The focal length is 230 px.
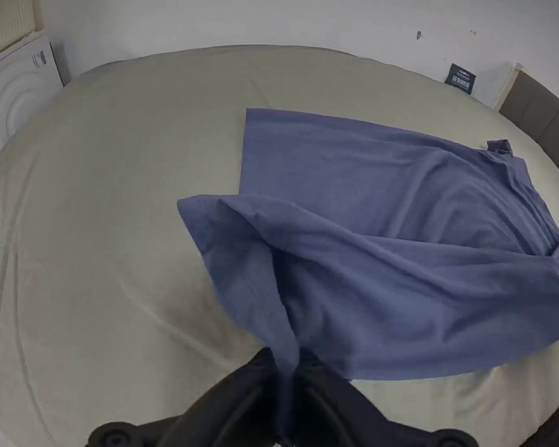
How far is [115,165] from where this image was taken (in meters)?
0.238

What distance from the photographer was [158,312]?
0.146m

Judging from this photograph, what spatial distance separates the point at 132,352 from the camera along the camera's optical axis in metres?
0.127

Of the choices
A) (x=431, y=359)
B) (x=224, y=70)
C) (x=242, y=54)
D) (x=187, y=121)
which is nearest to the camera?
(x=431, y=359)

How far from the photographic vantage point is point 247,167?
23.8 cm

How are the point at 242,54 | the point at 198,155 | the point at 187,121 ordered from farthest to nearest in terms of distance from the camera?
the point at 242,54, the point at 187,121, the point at 198,155

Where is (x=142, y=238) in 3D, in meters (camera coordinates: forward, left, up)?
(0.180, 0.119, -0.010)

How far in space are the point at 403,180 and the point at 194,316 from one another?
24.5cm

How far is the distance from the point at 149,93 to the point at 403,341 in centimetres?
55.9

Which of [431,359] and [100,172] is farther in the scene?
[100,172]

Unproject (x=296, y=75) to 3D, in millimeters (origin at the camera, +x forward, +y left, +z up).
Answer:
(452, -35, 332)

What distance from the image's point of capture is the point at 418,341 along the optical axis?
0.466 ft

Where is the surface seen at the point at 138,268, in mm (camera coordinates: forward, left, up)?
(163, 115, -33)

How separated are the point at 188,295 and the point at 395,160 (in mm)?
261

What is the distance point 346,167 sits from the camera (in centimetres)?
24.3

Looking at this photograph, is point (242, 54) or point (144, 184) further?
point (242, 54)

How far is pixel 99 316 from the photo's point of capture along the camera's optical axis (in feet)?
0.447

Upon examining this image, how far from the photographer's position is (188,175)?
0.226 metres

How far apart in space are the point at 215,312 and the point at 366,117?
0.353m

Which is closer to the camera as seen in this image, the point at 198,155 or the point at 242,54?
the point at 198,155

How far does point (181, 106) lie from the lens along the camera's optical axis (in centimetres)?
32.7

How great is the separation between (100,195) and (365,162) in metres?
0.300

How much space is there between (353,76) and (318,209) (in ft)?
1.644
